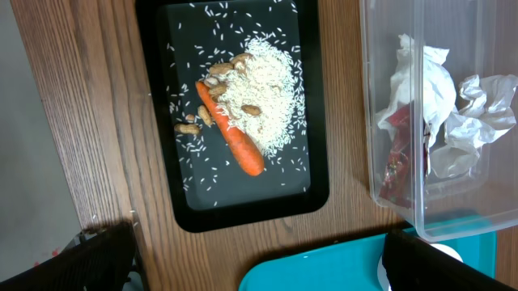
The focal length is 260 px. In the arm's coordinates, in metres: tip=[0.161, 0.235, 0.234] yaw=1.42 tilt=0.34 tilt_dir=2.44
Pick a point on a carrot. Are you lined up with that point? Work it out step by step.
Carrot: pixel (247, 154)
Going straight down, the gripper lands at: (224, 142)
Offset right in the picture: about 0.026 m
Offset up in the picture: about -0.012 m
Picture right, in the arm's axes = (cos(yaw), sin(yaw)) = (cos(1.42), sin(1.42)) = (0.150, 0.989)
Picture up, in the arm's axes = (-sin(yaw), cos(yaw)) = (-0.989, 0.150)
Move = offset right * picture right + offset up * picture up = 0.026 * (0.150, 0.989) + (-0.012) * (-0.989, 0.150) = (0.016, 0.024) m
Target = tip + move = (0.161, 0.235) + (0.016, 0.024) = (0.177, 0.259) m
Length of the move = sqrt(0.016^2 + 0.024^2) = 0.029 m
Lined up (within 0.02 m)? 0.029 >= 0.02, so no
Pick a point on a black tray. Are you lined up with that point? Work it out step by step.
Black tray: pixel (245, 199)
Going straight down, the gripper lands at: (224, 142)
Offset right in the picture: about 0.027 m
Offset up in the picture: about -0.077 m
Picture right, in the arm's axes = (cos(yaw), sin(yaw)) = (cos(1.42), sin(1.42)) = (0.150, 0.989)
Picture up, in the arm's axes = (-sin(yaw), cos(yaw)) = (-0.989, 0.150)
Move = offset right * picture right + offset up * picture up = 0.027 * (0.150, 0.989) + (-0.077) * (-0.989, 0.150) = (0.080, 0.015) m
Target = tip + move = (0.161, 0.235) + (0.080, 0.015) = (0.241, 0.250) m
Length of the move = sqrt(0.080^2 + 0.015^2) = 0.081 m
Lined up (within 0.02 m)? 0.081 >= 0.02, so no
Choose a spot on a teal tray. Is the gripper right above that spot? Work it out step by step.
Teal tray: pixel (337, 267)
Going straight down, the gripper lands at: (224, 142)
Offset right in the picture: about 0.165 m
Offset up in the picture: about -0.192 m
Picture right, in the arm's axes = (cos(yaw), sin(yaw)) = (cos(1.42), sin(1.42)) = (0.150, 0.989)
Picture up, in the arm's axes = (-sin(yaw), cos(yaw)) = (-0.989, 0.150)
Move = offset right * picture right + offset up * picture up = 0.165 * (0.150, 0.989) + (-0.192) * (-0.989, 0.150) = (0.215, 0.134) m
Target = tip + move = (0.161, 0.235) + (0.215, 0.134) = (0.376, 0.369) m
Length of the move = sqrt(0.215^2 + 0.134^2) = 0.253 m
Lined up (within 0.02 m)? 0.253 >= 0.02, so no
